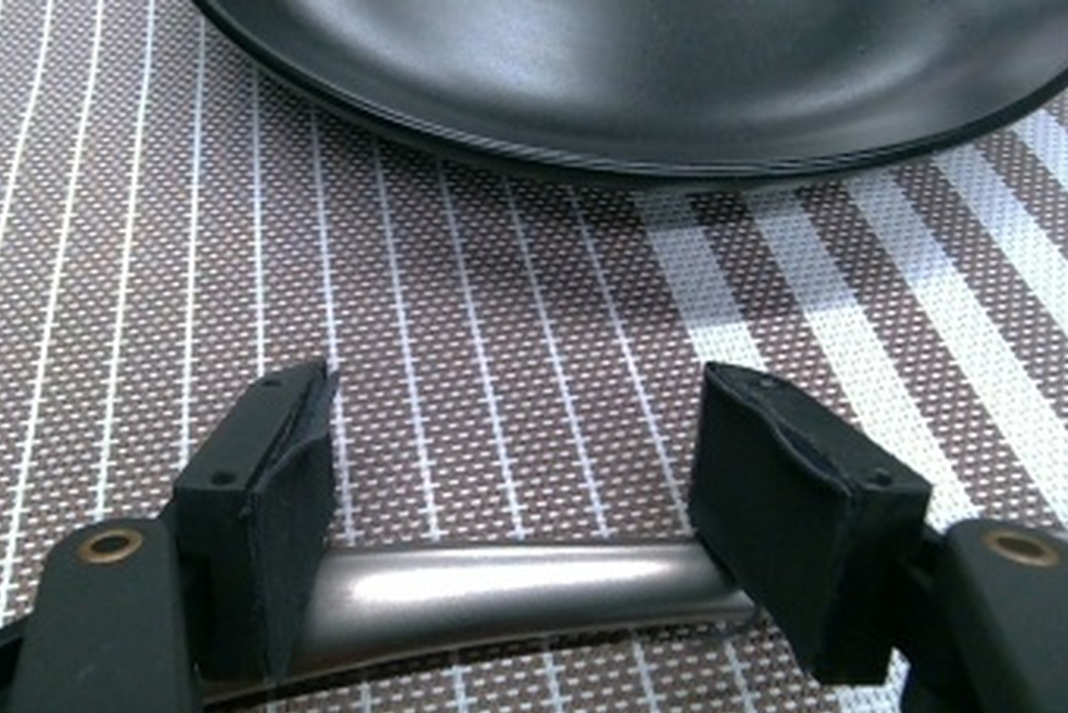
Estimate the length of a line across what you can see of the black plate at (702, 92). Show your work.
Physical size ≈ 12.7 cm
Opposite edges: (312, 94), (1050, 94)
Apparent size = 1050 − 312 = 738 px
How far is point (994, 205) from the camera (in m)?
0.140
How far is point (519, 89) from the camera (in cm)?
14.5
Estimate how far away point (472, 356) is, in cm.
12.1
